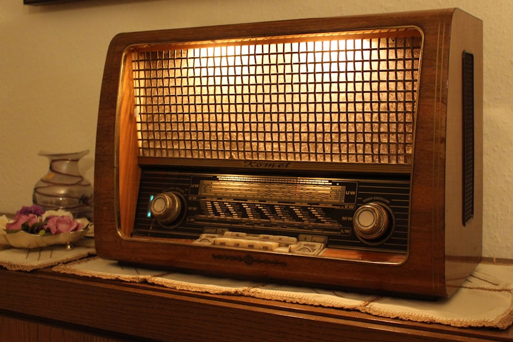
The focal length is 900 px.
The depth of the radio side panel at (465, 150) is 1.2 m.
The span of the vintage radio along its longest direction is 0.5 m.
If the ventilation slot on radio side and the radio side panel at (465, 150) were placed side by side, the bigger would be the radio side panel.
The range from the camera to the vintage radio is 1.3 m.
